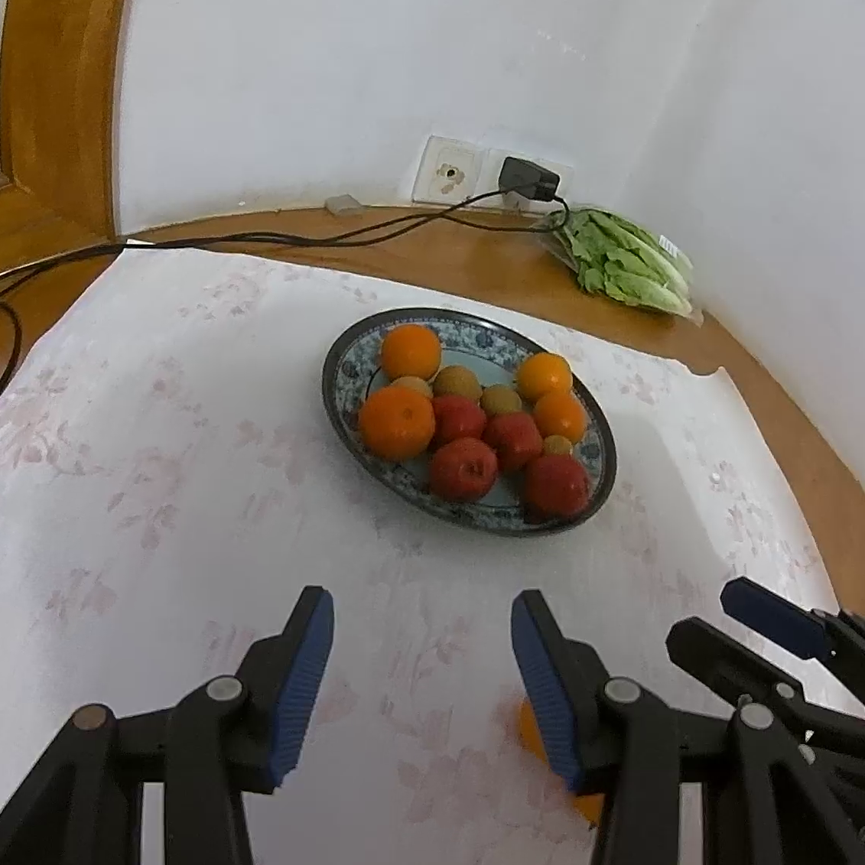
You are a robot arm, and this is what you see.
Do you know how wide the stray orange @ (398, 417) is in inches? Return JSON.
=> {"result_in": 1.4}
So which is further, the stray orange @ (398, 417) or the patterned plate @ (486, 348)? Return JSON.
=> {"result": "patterned plate"}
